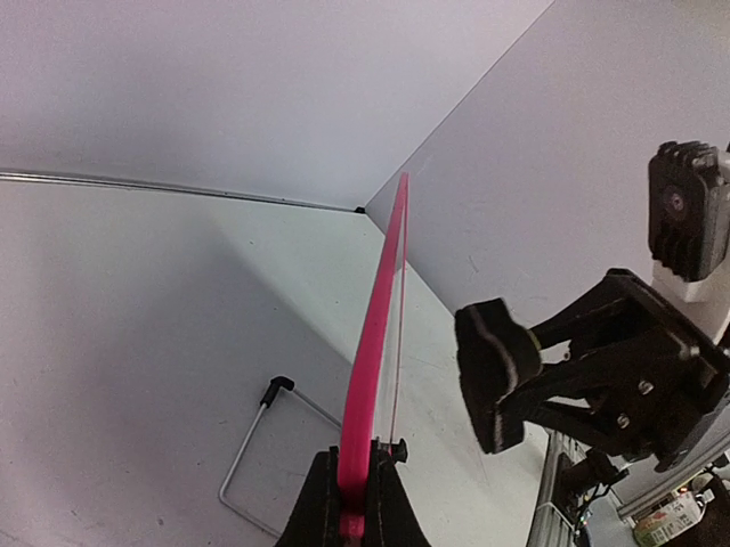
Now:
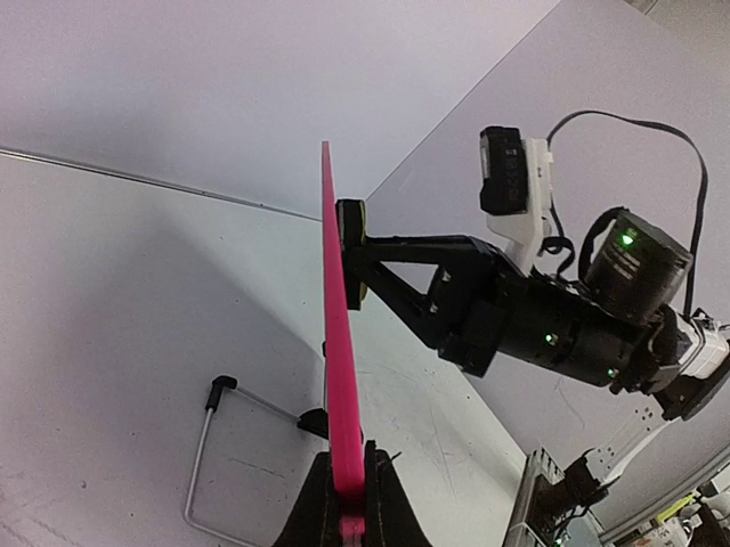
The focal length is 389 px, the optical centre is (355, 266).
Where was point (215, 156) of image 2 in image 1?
[237, 157]
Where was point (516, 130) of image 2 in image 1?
moved
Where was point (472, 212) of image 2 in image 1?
[493, 197]
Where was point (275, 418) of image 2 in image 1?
[324, 426]
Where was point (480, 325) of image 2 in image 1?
moved
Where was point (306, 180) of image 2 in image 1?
[327, 172]
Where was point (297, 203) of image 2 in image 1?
[318, 194]
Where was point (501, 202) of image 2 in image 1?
moved
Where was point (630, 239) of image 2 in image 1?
moved
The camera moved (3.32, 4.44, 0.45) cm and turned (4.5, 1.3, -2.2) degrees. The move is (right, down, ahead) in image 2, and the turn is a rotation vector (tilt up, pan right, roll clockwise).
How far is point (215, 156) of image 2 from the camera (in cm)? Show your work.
Match in image 1: (237, 157)
Lens distortion: too large to triangulate
Depth by eye: about 59.6 cm
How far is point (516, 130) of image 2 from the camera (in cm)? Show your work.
Match in image 1: it moved, so can't triangulate
Depth by eye: about 21.6 cm
